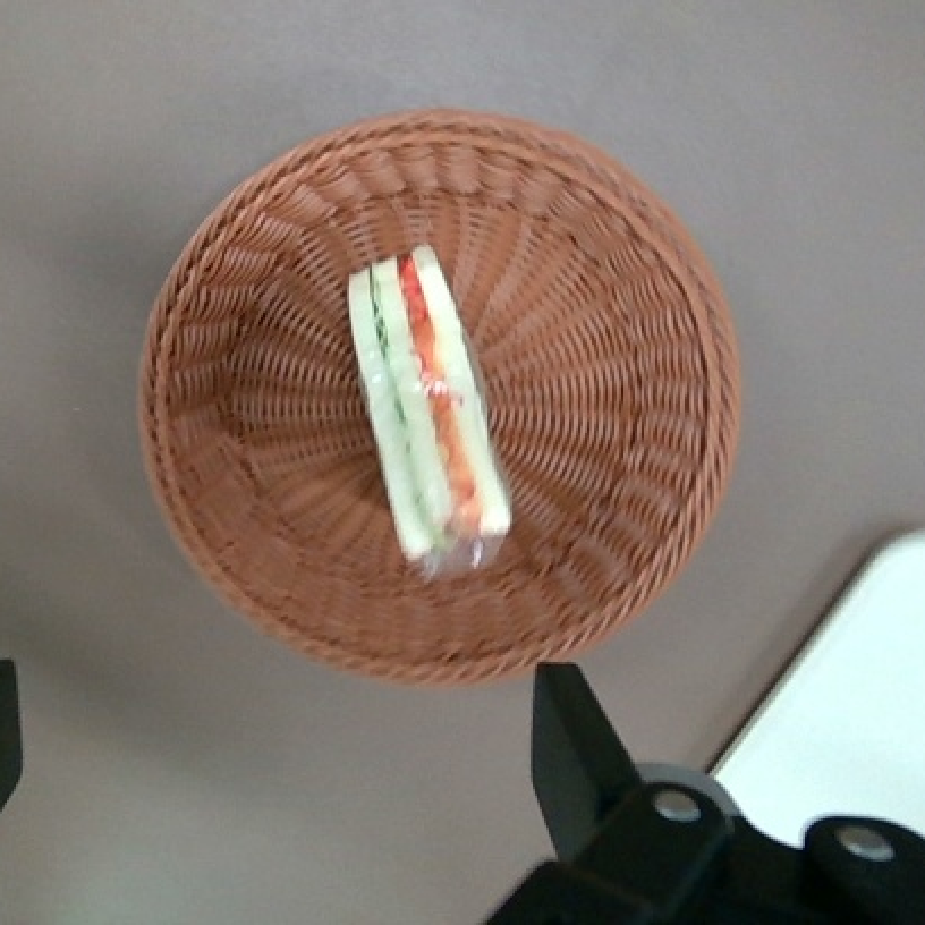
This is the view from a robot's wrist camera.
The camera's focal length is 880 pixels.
<question>Measure how far the basket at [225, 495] is from the gripper's fingertips.</question>
<answer>317 mm</answer>
<question>Measure how far the sandwich is from the gripper's fingertips.</question>
<answer>239 mm</answer>
